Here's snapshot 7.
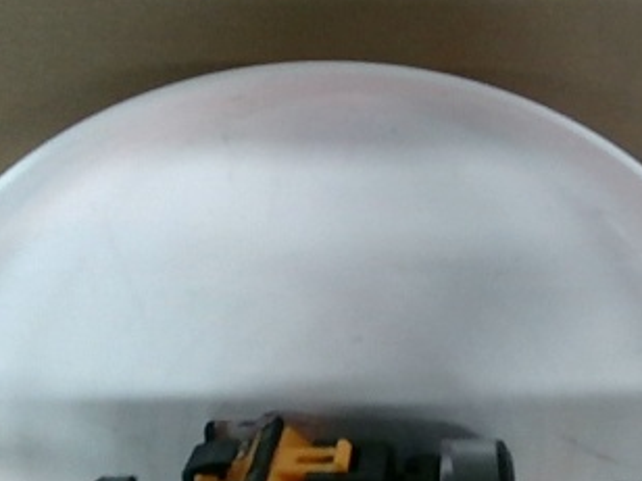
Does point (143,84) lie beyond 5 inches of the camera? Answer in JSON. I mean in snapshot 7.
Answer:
{"answer": true}
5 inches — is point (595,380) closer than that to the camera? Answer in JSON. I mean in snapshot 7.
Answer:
{"answer": false}
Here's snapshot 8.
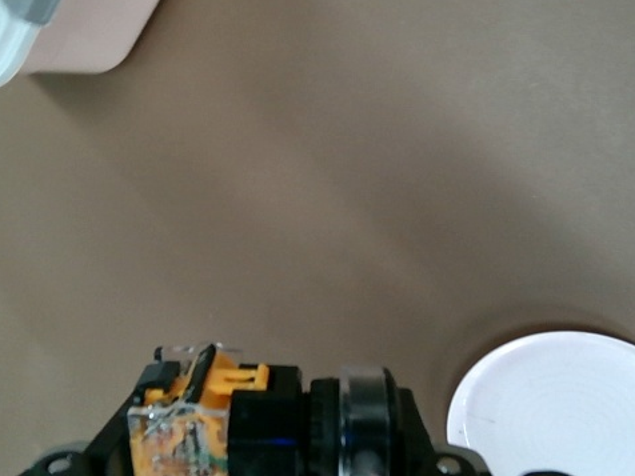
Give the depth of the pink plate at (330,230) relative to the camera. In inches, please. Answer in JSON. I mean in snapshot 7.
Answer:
{"answer_in": 6.4}
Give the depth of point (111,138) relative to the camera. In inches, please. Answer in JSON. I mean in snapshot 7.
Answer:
{"answer_in": 5.8}
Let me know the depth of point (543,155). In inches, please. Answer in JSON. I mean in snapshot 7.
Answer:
{"answer_in": 5.8}
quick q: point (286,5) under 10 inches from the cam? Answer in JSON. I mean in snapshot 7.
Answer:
{"answer": true}
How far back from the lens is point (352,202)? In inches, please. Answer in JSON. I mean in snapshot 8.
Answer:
{"answer_in": 17.1}
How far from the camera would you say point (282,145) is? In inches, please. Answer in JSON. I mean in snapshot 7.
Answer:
{"answer_in": 6.1}
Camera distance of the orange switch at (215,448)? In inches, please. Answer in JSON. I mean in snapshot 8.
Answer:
{"answer_in": 4.9}
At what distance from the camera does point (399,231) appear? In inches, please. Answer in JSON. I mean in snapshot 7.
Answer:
{"answer_in": 6.4}
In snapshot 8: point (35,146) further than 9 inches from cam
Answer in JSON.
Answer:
{"answer": true}
